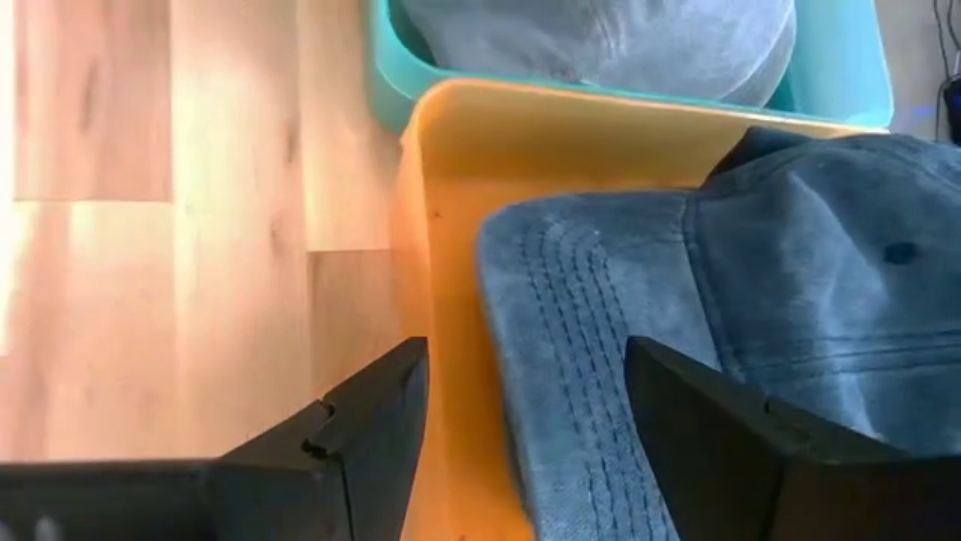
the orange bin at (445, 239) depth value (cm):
19.5
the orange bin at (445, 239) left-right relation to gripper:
left
